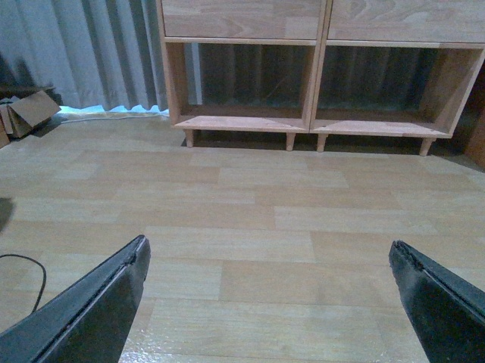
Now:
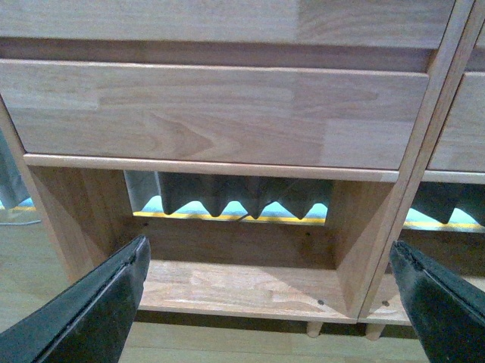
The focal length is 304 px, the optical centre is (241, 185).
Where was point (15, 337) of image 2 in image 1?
on the gripper
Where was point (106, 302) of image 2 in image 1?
on the gripper
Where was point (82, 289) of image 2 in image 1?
on the gripper
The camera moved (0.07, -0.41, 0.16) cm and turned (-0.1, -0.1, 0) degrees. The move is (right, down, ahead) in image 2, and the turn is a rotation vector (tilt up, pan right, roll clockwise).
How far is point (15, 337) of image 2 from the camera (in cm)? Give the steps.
Match in image 1: it moves with the camera, so can't triangulate
Estimated depth ≈ 6.0 cm
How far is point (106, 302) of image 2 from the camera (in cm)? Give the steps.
Match in image 1: it moves with the camera, so can't triangulate
Estimated depth ≈ 7.4 cm
